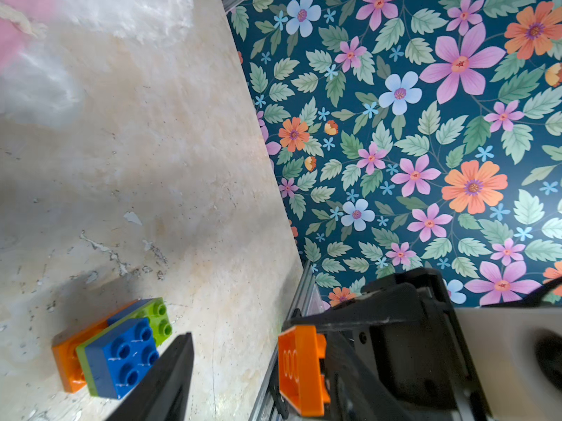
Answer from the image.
Q1. If the blue brick @ (123,354) is pushed straight away from the block @ (301,342), which way does the blue brick @ (123,354) slide in the image, right or left?
A1. left

Q2. In the horizontal range covered by the blue brick @ (123,354) and the block @ (301,342), is the blue brick @ (123,354) at the right or left end?
A2. left

